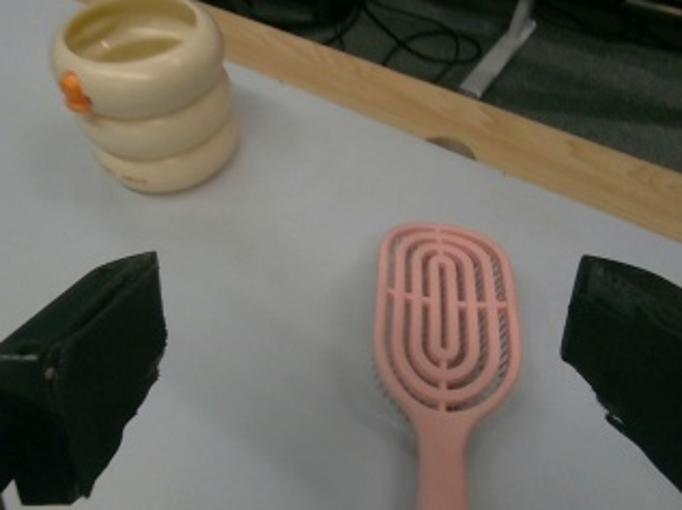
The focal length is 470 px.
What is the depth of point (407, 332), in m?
0.24
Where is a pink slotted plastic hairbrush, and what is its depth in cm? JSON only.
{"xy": [448, 345], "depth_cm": 23.1}
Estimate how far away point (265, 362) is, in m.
0.26
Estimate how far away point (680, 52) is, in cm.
151.5
